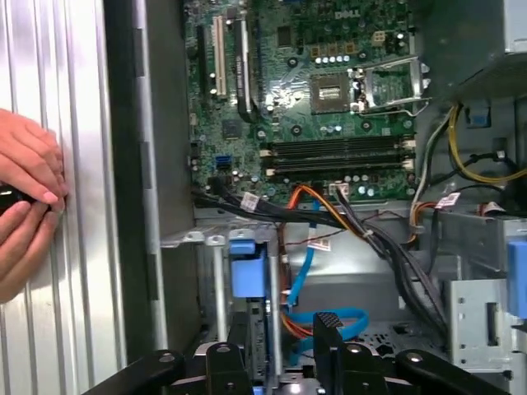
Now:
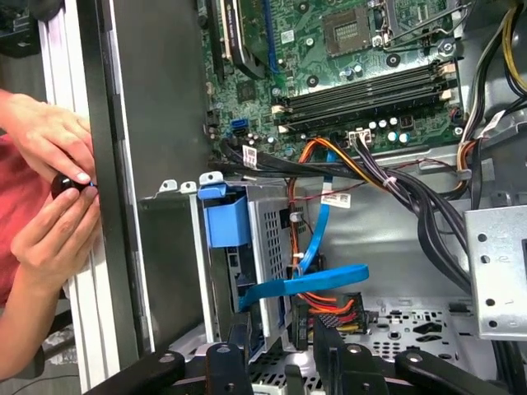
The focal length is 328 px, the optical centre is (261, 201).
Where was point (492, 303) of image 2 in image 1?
[464, 347]
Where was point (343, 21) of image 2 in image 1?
[328, 84]
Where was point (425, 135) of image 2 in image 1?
[386, 191]
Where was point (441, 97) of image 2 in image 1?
[403, 165]
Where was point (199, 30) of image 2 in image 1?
[186, 60]
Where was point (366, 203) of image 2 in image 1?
[332, 241]
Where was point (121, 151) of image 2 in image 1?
[146, 199]
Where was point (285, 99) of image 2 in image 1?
[273, 145]
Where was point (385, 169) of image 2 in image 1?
[363, 222]
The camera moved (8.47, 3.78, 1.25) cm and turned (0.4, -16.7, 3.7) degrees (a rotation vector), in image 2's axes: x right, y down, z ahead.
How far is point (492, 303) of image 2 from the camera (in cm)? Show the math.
Same point in image 1: (464, 347)
Lens distortion: small
Corrected for the turn = (464, 347) rotated by (-0.4, 16.7, -3.7) degrees = (646, 371)
Disparity in x = 646 − 492 = 154 px
Pixels from centre = 646 − 261 = 385 px
Depth = (focal length × move right − pixels from centre × move ahead) / disparity = (328 × 8.47 − 385 × 1.25) / 154 = (2778.16 − 481.25) / 154 = 2296.91 / 154 = 14.9 cm
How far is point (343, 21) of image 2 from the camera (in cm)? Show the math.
Same point in image 1: (328, 84)
Lens distortion: small
Corrected for the turn = (328, 84) rotated by (-0.4, 16.7, -3.7) degrees = (428, 66)
Disparity in x = 428 − 343 = 85 px
Pixels from centre = 428 − 261 = 167 px
Depth = (focal length × move right − pixels from centre × move ahead) / disparity = (328 × 8.47 − 167 × 1.25) / 85 = (2778.16 − 208.75) / 85 = 2569.41 / 85 = 30.2 cm
